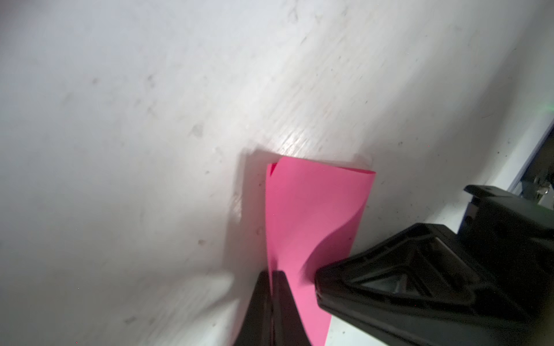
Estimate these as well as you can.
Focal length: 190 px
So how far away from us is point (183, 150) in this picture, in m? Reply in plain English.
The range from the camera to point (183, 150) is 0.063 m.

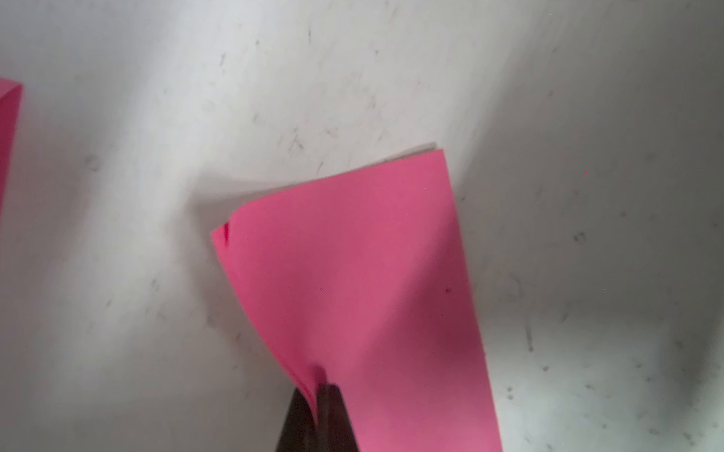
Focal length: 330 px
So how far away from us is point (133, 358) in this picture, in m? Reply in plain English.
The range from the camera to point (133, 358) is 0.084 m.

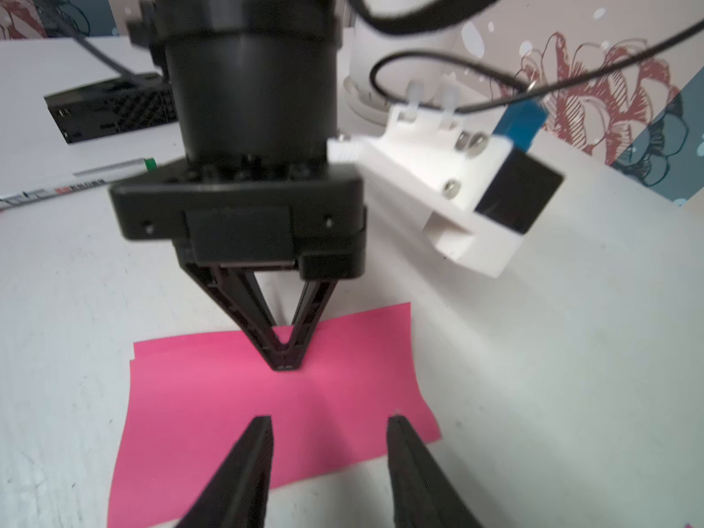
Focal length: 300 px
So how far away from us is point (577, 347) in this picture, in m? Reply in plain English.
The range from the camera to point (577, 347) is 0.214 m.

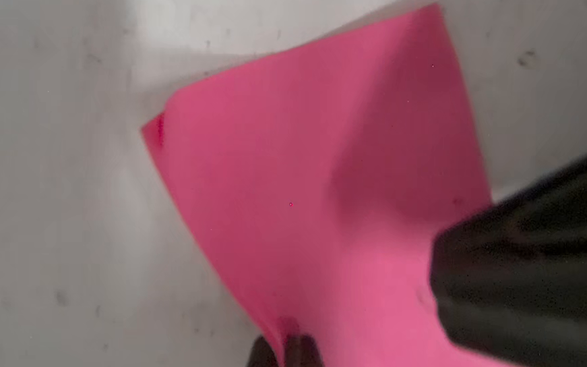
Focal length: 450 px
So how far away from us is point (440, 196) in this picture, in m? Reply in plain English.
The range from the camera to point (440, 196) is 0.098 m.

